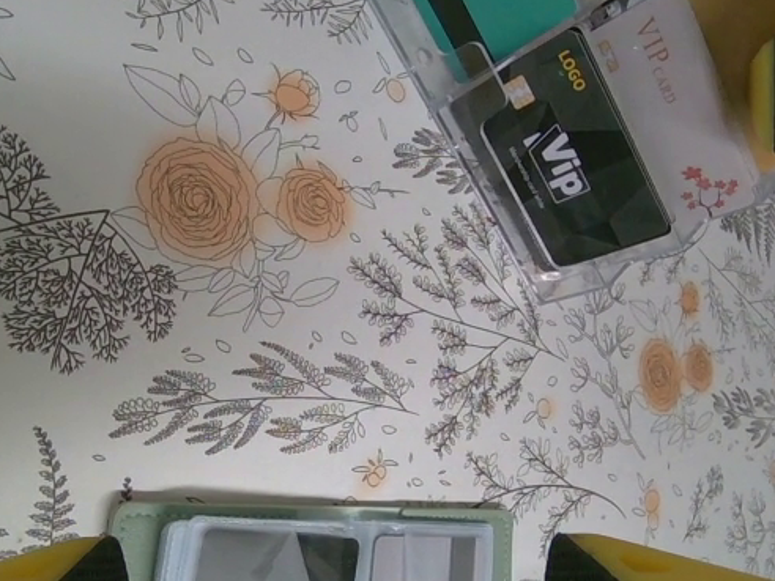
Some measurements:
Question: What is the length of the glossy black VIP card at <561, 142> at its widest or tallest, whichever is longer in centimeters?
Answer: Approximately 8.5 cm

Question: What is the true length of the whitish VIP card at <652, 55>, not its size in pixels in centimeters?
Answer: Approximately 8.7 cm

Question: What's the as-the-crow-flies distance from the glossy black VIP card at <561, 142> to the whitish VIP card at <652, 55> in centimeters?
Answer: Approximately 4.1 cm

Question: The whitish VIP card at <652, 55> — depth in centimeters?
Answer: Approximately 21.8 cm

